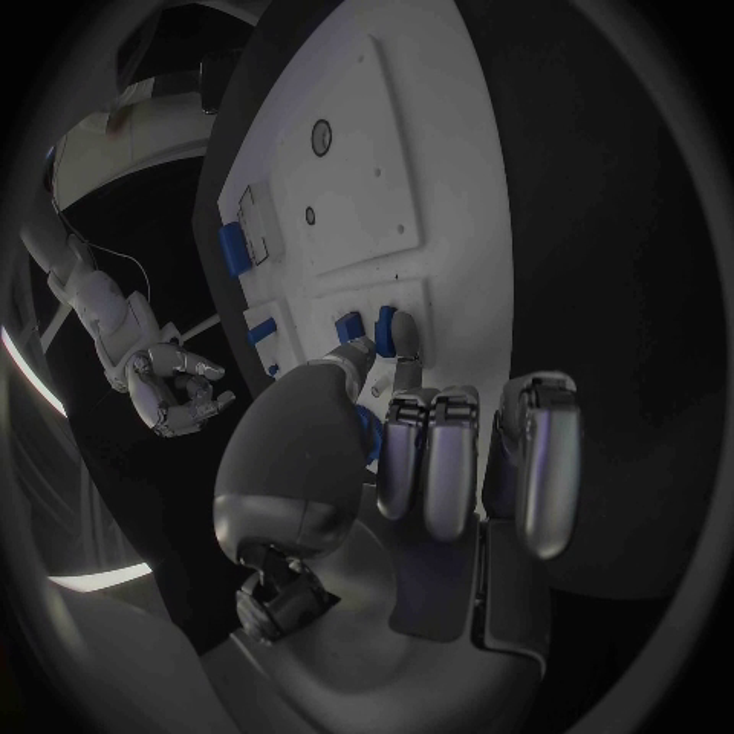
Question: Of pixel (283,358) and pixel (392,246), which one is farther from the camera? Answer in a sentence.
Answer: Pixel (283,358) is farther.

Question: Could you work out the distance between the small blue peg @ (387,329) and pixel (344,185)? Tell me briefly.
Answer: Just about 83 mm.

Question: Tell me which of pixel (280,233) and pixel (373,314) sits nearer to the lens. Answer in a sentence.
Answer: Pixel (373,314) sits closer.

Question: Taking depth into account, what's the distance between pixel (280,233) and pixel (392,246)? Answer in a sentence.
Answer: My estimate is 136 mm.

Question: depth from camera for pixel (335,220)
Answer in a sentence.
Answer: I'd say 134 mm.

Question: Please tell me the depth of the small blue peg @ (387,329) as seen from the camera. Answer in a sentence.
Answer: The small blue peg @ (387,329) sits about 131 mm away.

Question: How far is pixel (283,358) from pixel (335,220)? Answer in a sentence.
Answer: That's roughly 179 mm.

